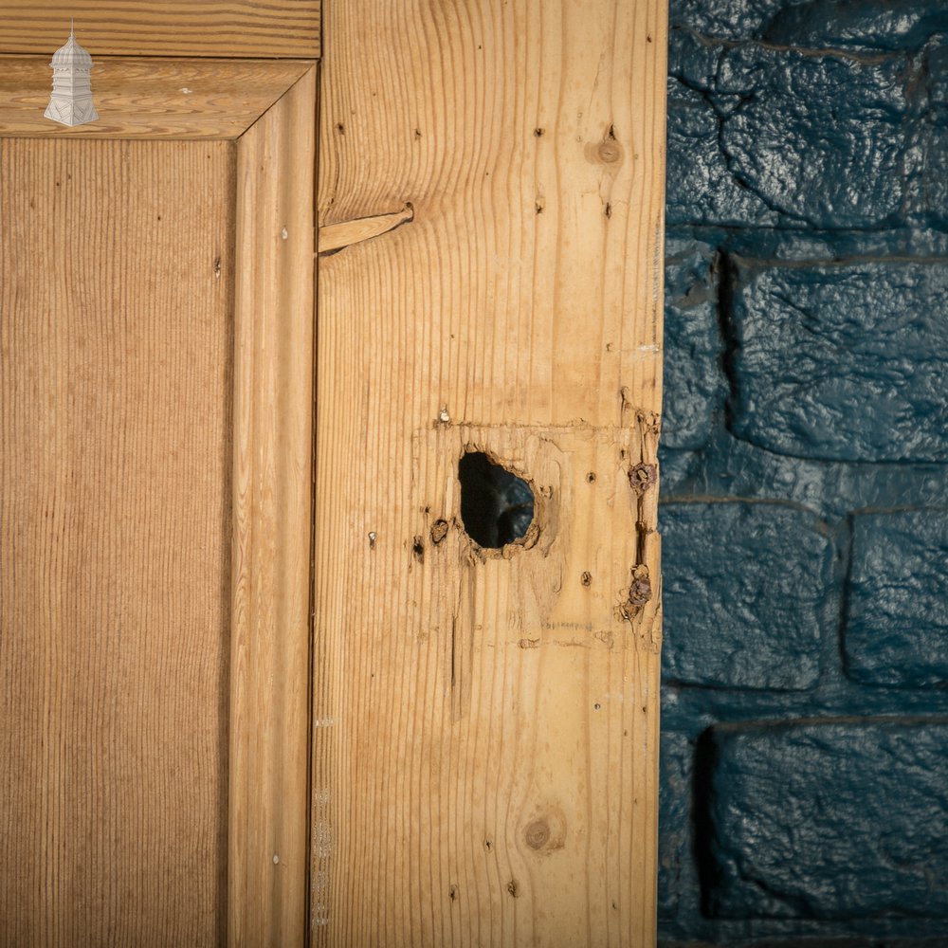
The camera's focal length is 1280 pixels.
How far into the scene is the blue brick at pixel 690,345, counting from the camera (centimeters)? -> Looks like 44.5 centimeters.
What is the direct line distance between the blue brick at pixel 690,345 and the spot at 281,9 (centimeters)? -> About 17.8 centimeters apart.
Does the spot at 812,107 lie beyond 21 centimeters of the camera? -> Yes
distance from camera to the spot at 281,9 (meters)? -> 0.361 meters, roughly.
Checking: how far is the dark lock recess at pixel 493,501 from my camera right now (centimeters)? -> The depth is 40.0 centimeters.
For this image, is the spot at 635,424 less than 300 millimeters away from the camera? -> No
